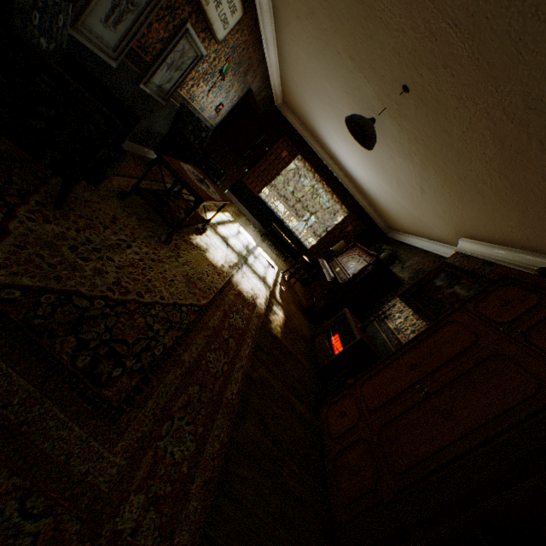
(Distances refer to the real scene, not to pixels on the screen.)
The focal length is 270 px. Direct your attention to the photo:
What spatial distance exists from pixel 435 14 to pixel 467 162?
1578mm

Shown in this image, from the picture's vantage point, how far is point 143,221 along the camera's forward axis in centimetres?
321

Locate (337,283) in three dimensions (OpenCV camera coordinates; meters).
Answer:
(1.42, 0.24, 6.02)

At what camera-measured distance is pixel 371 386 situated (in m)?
2.94

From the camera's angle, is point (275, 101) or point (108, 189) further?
point (275, 101)

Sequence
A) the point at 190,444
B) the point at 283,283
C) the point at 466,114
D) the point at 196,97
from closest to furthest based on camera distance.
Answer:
the point at 190,444
the point at 466,114
the point at 196,97
the point at 283,283

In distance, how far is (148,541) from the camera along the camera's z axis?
118cm

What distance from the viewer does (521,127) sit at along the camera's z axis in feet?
7.30

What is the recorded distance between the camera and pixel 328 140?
718cm

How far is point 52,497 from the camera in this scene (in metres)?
1.05

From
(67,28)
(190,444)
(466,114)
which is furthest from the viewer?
(466,114)

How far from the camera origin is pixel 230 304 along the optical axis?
11.4ft

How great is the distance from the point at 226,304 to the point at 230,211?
5.00 metres

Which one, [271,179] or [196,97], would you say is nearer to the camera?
[196,97]

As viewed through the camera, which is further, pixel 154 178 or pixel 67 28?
pixel 154 178

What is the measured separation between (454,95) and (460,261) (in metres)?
2.83

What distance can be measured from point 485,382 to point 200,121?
5.31 metres

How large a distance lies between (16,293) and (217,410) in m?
1.45

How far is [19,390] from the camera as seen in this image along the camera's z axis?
3.97 feet

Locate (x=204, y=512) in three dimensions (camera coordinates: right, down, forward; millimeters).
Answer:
(-367, 1279, 1459)

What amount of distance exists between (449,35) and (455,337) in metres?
2.56

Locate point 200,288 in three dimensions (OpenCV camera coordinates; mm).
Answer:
(-829, 182, 3141)

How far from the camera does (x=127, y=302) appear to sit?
6.85ft
